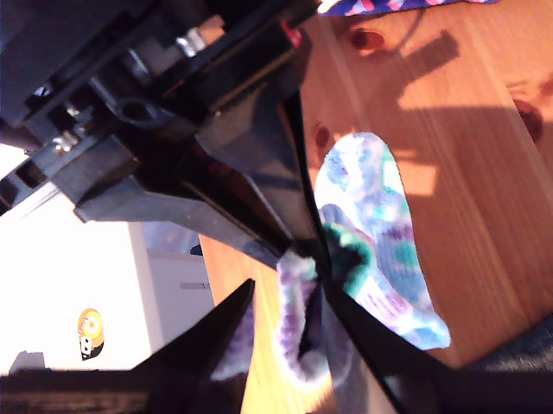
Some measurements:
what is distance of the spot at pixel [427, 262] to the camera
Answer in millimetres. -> 279
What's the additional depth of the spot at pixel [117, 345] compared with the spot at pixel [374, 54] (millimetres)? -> 62
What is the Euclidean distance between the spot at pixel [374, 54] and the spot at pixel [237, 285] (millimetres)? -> 223
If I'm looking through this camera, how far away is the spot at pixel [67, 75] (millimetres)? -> 97
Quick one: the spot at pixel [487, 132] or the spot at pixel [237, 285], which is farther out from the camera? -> spot at pixel [237, 285]
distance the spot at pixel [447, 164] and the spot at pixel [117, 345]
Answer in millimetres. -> 333
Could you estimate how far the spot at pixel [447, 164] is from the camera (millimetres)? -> 281
